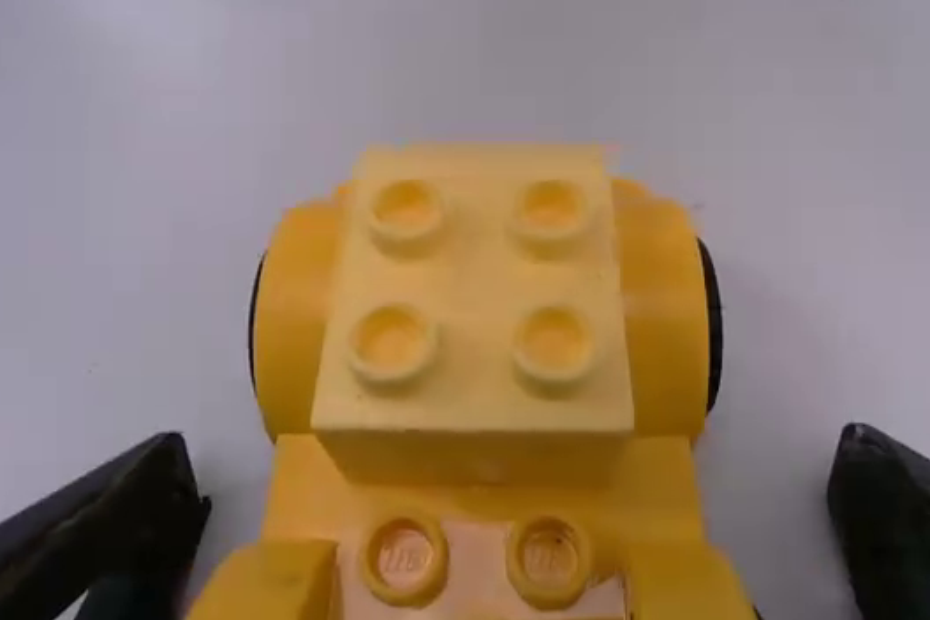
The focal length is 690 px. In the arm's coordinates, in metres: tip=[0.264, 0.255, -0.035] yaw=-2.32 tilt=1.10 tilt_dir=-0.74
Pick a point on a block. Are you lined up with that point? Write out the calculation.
Block: at (474, 358)
Going straight down, the gripper lands at: (514, 469)
Error right in the picture ≈ -0.004 m
Error up in the picture ≈ 0.002 m
Picture right, in the arm's axes = (cos(yaw), sin(yaw)) = (cos(-2.32), sin(-2.32)) = (-0.681, -0.732)
Picture up, in the arm's axes = (-sin(yaw), cos(yaw)) = (0.732, -0.681)
Move = error right × picture right + error up × picture up = -0.004 × (-0.681, -0.732) + 0.002 × (0.732, -0.681) = (0.004, 0.002) m
New position = tip + move = (0.264, 0.255) + (0.004, 0.002) = (0.268, 0.257) m
Length of the move = √(0.004² + 0.002²) = 0.004 m
Lined up (within 0.02 m)? 0.004 < 0.02, so yes
